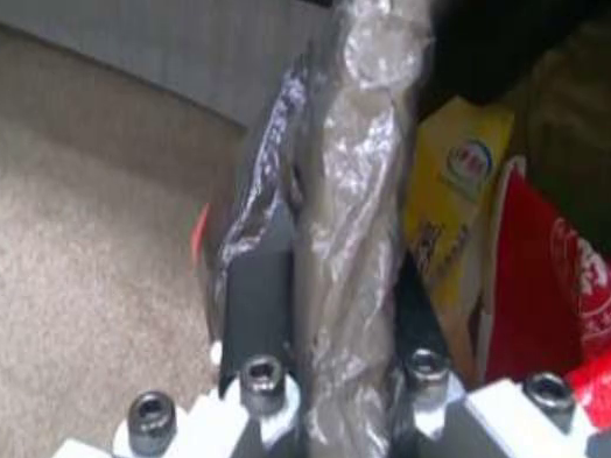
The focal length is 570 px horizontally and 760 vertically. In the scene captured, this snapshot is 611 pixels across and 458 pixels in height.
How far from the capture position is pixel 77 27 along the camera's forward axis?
0.681m

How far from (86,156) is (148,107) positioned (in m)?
0.092

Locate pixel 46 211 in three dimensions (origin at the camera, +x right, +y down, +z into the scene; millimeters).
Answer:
(-275, -14, 581)

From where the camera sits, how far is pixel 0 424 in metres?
0.458

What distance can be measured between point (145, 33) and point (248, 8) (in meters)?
0.144

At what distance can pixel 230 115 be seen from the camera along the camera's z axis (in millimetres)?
675

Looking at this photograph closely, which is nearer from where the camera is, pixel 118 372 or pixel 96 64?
pixel 118 372

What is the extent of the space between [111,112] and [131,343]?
0.252 m

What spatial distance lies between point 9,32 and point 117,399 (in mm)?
456

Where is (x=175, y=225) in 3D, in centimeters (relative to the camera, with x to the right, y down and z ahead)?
(-13.8, -0.3, 59.1)

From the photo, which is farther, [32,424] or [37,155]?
[37,155]

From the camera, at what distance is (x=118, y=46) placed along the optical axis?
0.677 metres

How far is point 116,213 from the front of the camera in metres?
0.592

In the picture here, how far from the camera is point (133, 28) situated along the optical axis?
657mm

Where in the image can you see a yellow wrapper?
[455, 202]

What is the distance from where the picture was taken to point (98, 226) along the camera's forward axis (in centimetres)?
58.0

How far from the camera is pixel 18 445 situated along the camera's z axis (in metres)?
0.452
